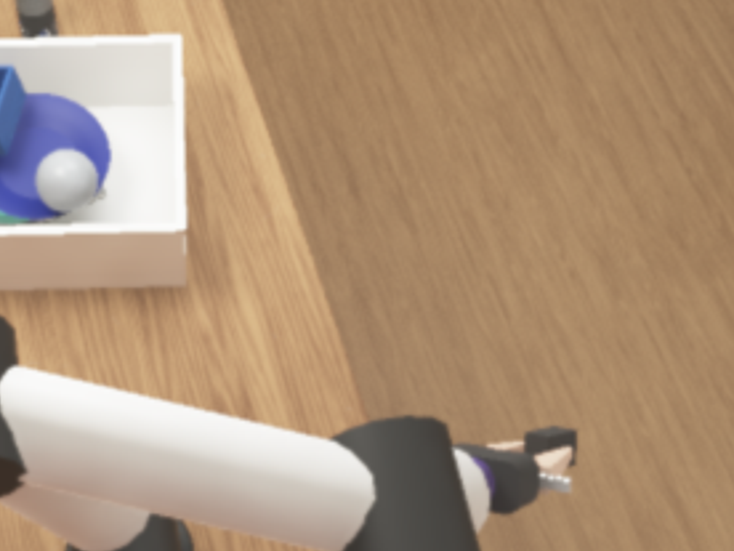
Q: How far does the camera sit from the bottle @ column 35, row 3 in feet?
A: Approximately 4.5 ft.
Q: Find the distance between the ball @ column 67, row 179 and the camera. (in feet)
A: Approximately 4.0 ft.
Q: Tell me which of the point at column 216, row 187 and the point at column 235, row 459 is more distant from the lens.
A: The point at column 216, row 187.
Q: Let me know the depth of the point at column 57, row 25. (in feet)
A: Approximately 4.7 ft.
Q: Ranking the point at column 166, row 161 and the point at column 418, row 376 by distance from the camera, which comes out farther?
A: The point at column 418, row 376.
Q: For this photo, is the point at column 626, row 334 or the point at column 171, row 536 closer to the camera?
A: The point at column 171, row 536.
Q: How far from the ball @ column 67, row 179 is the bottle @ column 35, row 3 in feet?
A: Approximately 0.9 ft.
